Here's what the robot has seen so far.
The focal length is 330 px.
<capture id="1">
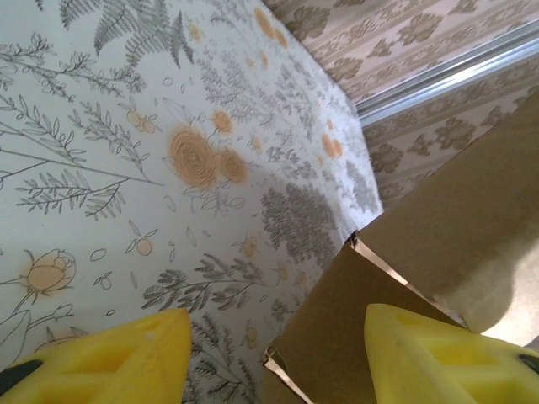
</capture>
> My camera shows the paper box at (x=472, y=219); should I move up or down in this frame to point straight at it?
Up
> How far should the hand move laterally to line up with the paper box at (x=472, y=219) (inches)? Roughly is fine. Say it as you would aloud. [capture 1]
Two inches right
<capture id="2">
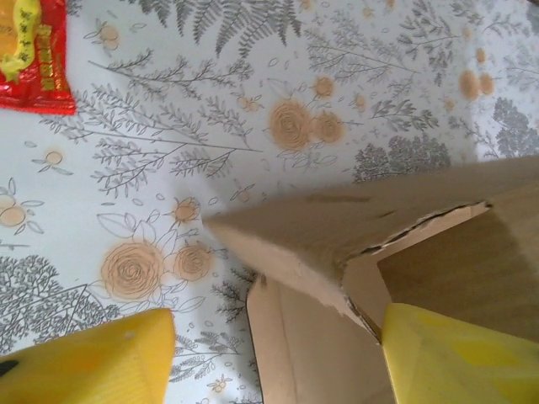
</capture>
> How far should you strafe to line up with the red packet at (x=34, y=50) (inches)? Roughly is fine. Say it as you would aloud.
Six inches left
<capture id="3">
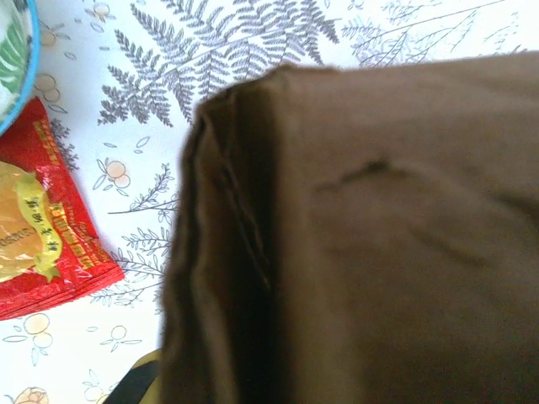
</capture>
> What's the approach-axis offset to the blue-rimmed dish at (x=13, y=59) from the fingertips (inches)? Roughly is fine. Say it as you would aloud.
Four inches
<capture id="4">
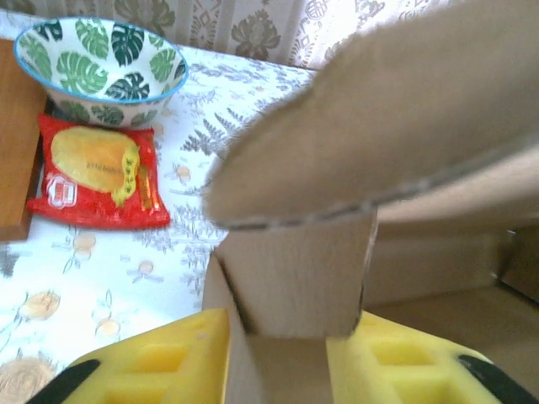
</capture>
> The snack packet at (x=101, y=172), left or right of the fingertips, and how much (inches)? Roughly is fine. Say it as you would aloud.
Five inches left
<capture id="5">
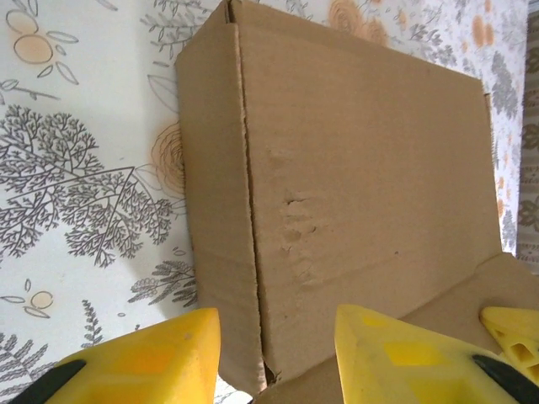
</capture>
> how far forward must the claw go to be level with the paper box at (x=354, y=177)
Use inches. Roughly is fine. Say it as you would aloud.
Four inches
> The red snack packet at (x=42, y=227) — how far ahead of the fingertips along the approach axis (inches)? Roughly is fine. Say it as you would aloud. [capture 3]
Three inches
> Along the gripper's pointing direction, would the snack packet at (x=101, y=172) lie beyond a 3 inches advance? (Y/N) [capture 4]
Y
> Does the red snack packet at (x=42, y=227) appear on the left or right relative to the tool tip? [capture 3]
Left
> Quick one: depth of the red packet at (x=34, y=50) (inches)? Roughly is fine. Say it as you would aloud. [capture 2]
Eight inches
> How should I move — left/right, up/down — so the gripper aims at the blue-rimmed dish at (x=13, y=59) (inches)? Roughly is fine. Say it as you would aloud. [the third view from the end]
Five inches left; three inches up
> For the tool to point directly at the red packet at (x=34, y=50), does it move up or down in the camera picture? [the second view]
Up
